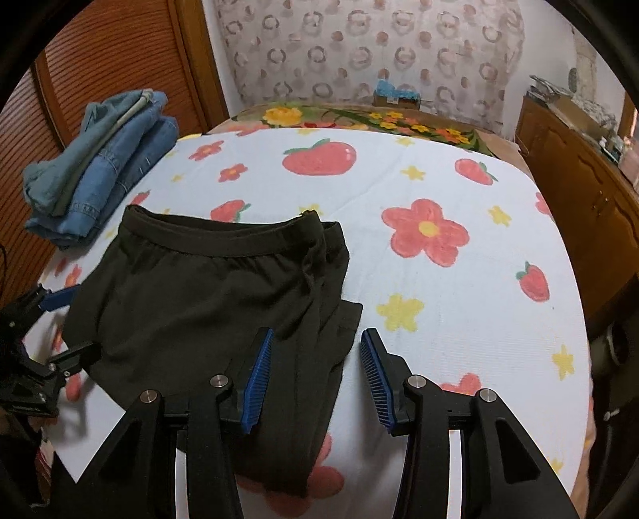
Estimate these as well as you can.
front-most of the surface at (247,245), the surface at (151,409): the surface at (151,409)
distance between the surface at (190,241) and the surface at (151,409): 15 cm
deeper of the surface at (190,241) and the surface at (215,419): the surface at (190,241)
lens-to-surface at (200,450) distance: 5 cm
